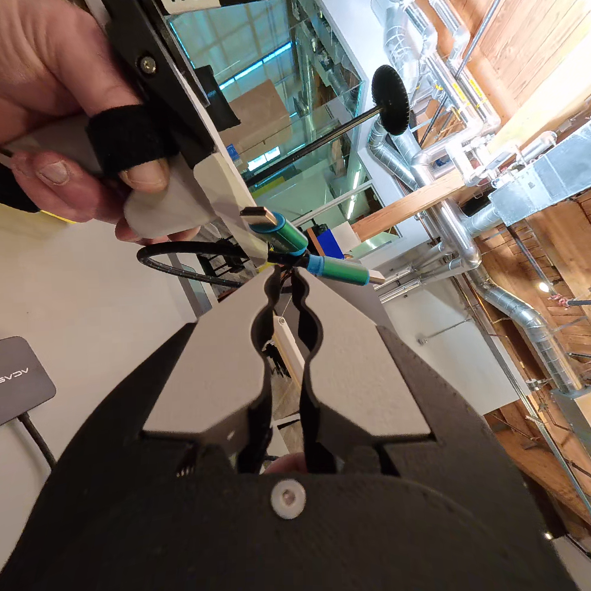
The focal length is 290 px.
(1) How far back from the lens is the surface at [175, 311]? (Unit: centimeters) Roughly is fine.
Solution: around 55 cm
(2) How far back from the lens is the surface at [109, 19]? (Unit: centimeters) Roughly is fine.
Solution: around 12 cm
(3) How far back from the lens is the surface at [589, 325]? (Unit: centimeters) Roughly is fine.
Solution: around 337 cm
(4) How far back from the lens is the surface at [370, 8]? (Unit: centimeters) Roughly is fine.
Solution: around 312 cm
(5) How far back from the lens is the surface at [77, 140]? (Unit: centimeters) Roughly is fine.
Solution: around 14 cm
